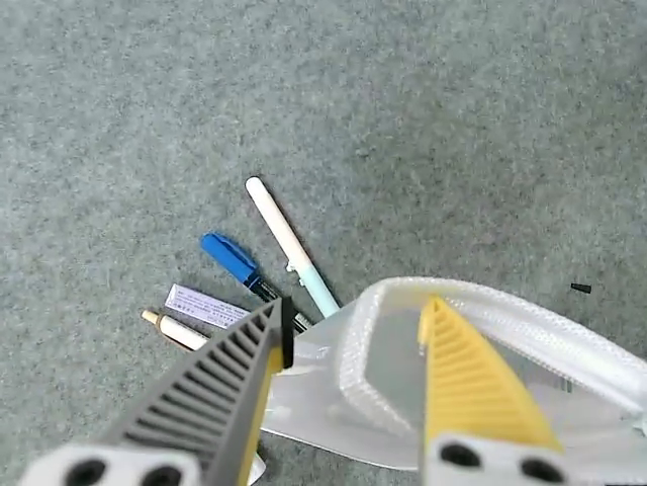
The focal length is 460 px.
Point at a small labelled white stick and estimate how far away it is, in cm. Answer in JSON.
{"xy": [205, 305], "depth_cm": 28.6}
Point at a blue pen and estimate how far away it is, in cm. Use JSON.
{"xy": [235, 259], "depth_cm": 29.6}
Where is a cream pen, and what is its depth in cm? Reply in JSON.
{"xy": [174, 328], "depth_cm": 29.4}
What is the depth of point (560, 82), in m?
0.327
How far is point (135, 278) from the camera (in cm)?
30.1
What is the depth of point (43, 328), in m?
0.296
